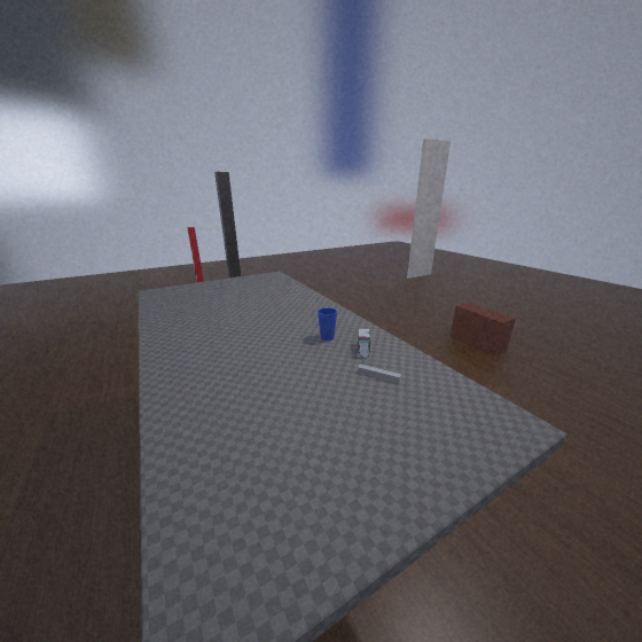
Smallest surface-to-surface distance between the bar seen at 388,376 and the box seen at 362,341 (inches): 2.3
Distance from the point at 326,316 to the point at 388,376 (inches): 9.0
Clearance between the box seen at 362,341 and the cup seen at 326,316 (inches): 2.5
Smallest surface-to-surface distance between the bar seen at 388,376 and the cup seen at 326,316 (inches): 6.0
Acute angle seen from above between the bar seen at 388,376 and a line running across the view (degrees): 26
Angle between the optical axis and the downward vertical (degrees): 66
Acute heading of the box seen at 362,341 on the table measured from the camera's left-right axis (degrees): 85
